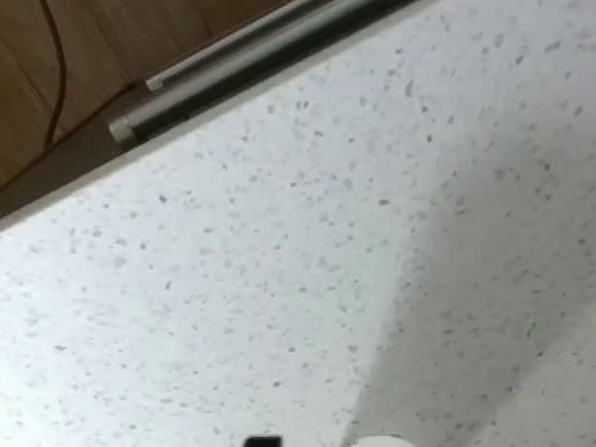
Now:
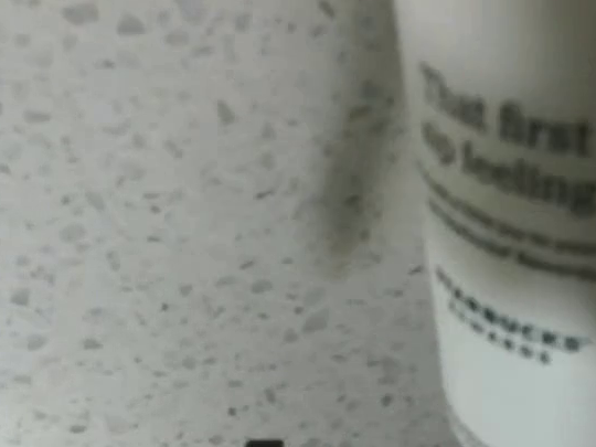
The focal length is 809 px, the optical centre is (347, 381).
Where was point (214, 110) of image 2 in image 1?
[213, 429]
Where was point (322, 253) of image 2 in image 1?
out of view
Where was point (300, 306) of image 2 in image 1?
out of view
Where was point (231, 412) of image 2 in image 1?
out of view
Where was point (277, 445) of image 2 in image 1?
on the gripper
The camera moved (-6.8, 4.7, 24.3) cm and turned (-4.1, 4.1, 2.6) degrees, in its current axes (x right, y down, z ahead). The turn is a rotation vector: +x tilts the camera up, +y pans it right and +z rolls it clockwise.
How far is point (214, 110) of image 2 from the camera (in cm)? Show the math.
Match in image 1: (213, 429)
Lens distortion: small
Without the rotation = (213, 429) rotated by (4.1, -4.1, -2.6) degrees = (154, 379)
Disparity in y = 379 - 110 = 269 px
Pixels from centre = 379 - 381 = -2 px
Depth = (focal length * move down - pixels from centre * move ahead) / disparity = (809 * 4.7 - (-2) * 24.3) / 269 = (3802.3 - (-48.6)) / 269 = 3850.9 / 269 = 14.3 cm
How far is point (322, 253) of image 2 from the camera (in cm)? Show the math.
Match in image 1: out of view, so can't triangulate
Estimated depth: about 16.1 cm
